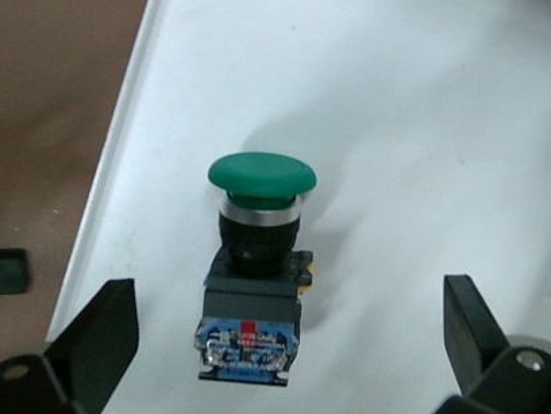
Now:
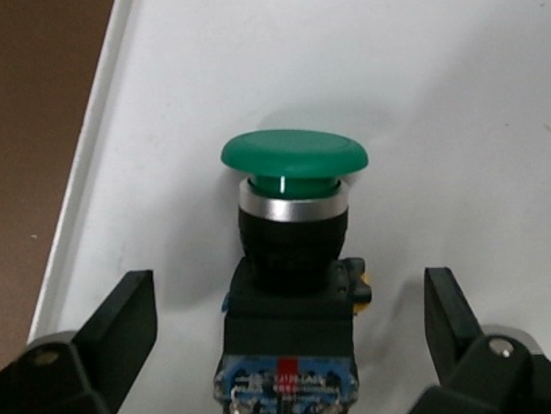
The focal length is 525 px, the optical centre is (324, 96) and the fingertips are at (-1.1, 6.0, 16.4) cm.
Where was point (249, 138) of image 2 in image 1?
[229, 161]
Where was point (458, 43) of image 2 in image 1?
[396, 93]
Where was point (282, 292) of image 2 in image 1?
[246, 274]
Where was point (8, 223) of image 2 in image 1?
[39, 201]
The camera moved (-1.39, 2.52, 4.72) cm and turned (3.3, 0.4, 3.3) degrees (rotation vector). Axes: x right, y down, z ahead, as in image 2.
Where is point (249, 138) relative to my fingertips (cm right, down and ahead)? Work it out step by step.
Same point in image 1: (229, 161)
Lens distortion: small
Without the rotation = (229, 161) rotated by (-3.3, -0.4, -3.3) degrees = (229, 198)
Disparity in y = 198 − 138 = 60 px
Pixels from centre = 198 − 96 = 102 px
Depth = (focal length × move down − pixels from centre × move ahead) ÷ disparity = (525 × 2.52 − 102 × 4.72) ÷ 60 = (1323 − 481.44) ÷ 60 = 841.56 ÷ 60 = 14.0 cm
Right of the camera = (x − centre x) × depth ÷ focal length = (249 − 324) × 14.0 ÷ 525 = -2.0 cm
Down from the camera = (y − centre y) × depth ÷ focal length = (138 − 96) × 14.0 ÷ 525 = 1.1 cm
From the fingertips = (right, down, depth) − fingertips = (-2.0, 1.1, 14.0) − (-1.1, 6.0, 16.4) = (-0.9, -4.9, -2.4) cm
Between the fingers? no
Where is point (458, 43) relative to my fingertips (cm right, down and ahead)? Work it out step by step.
Same point in image 1: (396, 93)
Lens distortion: small
Without the rotation = (396, 93) rotated by (-3.3, -0.4, -3.3) degrees = (393, 119)
Disparity in y = 119 − 43 = 76 px
Pixels from centre = 119 − 96 = 23 px
Depth = (focal length × move down − pixels from centre × move ahead) ÷ disparity = (525 × 2.52 − 23 × 4.72) ÷ 76 = (1323 − 108.56) ÷ 76 = 1214.44 ÷ 76 = 16.0 cm
Right of the camera = (x − centre x) × depth ÷ focal length = (458 − 324) × 16.0 ÷ 525 = 4.1 cm
Down from the camera = (y − centre y) × depth ÷ focal length = (43 − 96) × 16.0 ÷ 525 = -1.6 cm
From the fingertips = (right, down, depth) − fingertips = (4.1, -1.6, 16.0) − (-1.1, 6.0, 16.4) = (5.2, -7.6, -0.4) cm
Between the fingers? no
